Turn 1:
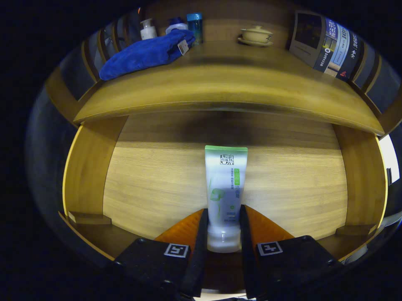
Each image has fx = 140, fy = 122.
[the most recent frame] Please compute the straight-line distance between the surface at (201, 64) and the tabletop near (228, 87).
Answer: 9.1 centimeters
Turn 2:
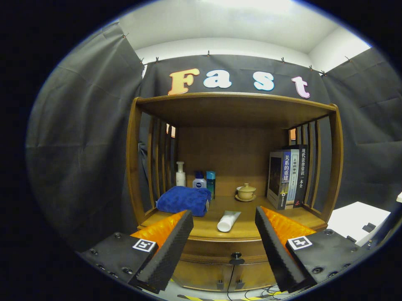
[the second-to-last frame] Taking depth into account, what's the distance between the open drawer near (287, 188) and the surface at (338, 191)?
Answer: 13.6 centimeters
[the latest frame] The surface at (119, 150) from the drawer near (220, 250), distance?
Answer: 108.8 centimeters
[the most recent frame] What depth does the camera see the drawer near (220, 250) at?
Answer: 27.7 centimeters
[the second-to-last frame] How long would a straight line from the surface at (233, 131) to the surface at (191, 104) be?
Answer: 14.4 centimeters
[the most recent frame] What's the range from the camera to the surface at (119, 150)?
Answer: 101.4 centimeters
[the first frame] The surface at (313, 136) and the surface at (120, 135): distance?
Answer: 44.4 centimeters
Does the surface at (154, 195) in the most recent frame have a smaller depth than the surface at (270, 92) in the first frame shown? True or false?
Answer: false
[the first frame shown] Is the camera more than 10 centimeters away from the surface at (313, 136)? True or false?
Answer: true
